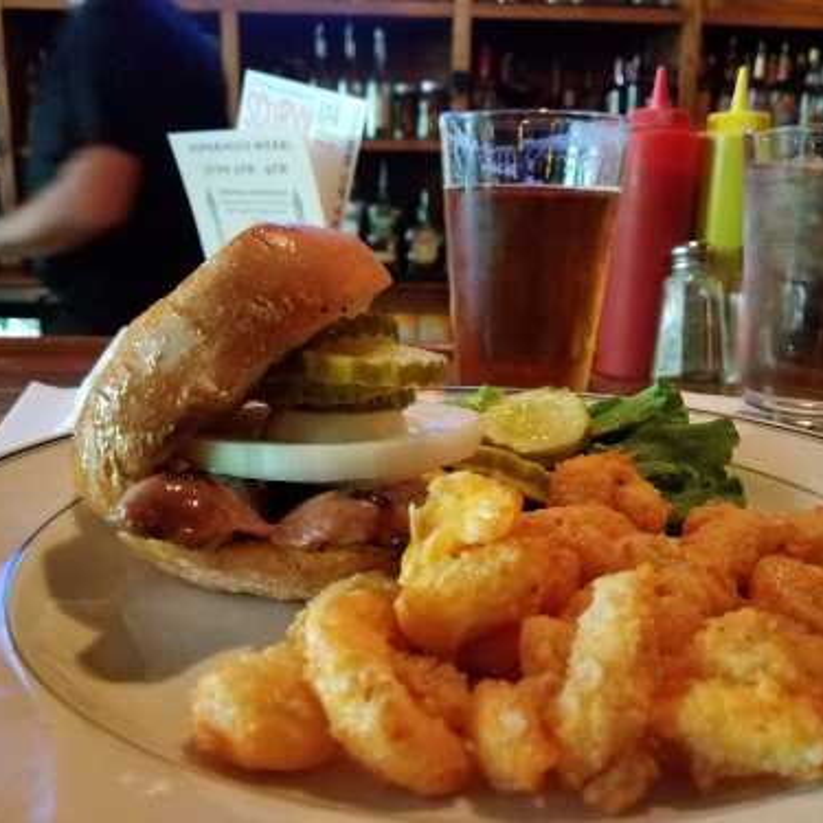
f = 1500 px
Edge to edge, the hamburger spans 11.6 centimetres.
Taking its longest dimension, the burger patty measures about 9.7 centimetres.
Of the red ketchup bottle at 648,231 and the hamburger, the camera is farther from the red ketchup bottle.
